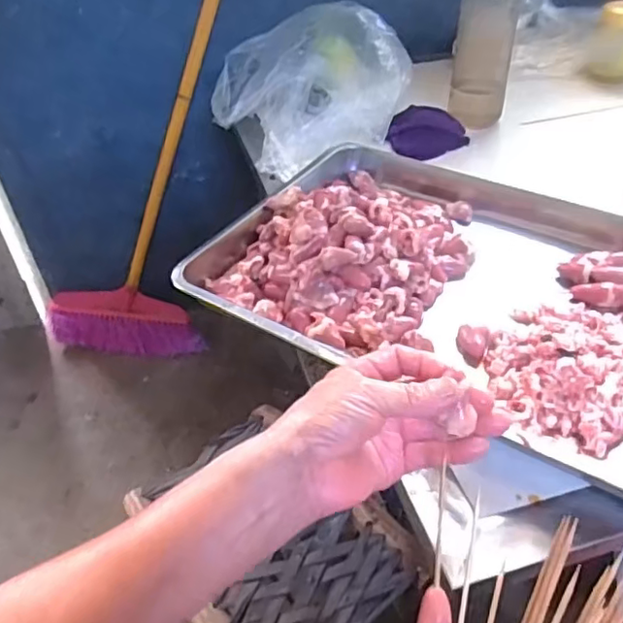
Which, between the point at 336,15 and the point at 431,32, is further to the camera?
the point at 431,32

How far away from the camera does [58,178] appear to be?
3.527 ft

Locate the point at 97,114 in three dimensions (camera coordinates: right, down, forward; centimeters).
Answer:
(-35.9, -33.0, 100.6)

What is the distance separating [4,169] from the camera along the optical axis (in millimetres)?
1063

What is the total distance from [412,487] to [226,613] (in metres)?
0.286

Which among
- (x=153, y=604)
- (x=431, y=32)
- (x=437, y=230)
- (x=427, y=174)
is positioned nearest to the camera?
(x=153, y=604)

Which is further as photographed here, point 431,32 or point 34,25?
point 431,32

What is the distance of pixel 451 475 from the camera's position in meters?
0.423

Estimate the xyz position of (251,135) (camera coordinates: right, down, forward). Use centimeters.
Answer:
(-8.4, -24.8, 84.3)

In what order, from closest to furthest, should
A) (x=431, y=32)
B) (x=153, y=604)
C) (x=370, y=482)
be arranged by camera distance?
(x=153, y=604) → (x=370, y=482) → (x=431, y=32)

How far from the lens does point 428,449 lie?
0.381 meters

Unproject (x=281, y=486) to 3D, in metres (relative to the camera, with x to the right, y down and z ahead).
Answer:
(-0.016, 0.096, 0.327)

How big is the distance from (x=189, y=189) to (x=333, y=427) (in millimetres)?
865

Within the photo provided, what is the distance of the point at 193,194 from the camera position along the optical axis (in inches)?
44.09

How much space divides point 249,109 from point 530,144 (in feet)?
1.233

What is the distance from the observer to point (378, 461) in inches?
14.61

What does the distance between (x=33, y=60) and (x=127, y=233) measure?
322 millimetres

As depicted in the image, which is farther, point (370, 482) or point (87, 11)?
point (87, 11)

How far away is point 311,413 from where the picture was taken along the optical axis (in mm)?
338

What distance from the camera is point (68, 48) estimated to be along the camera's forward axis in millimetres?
928

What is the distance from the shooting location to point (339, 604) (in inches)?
23.23

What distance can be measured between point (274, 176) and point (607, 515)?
20.10 inches

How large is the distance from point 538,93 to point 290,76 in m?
0.367
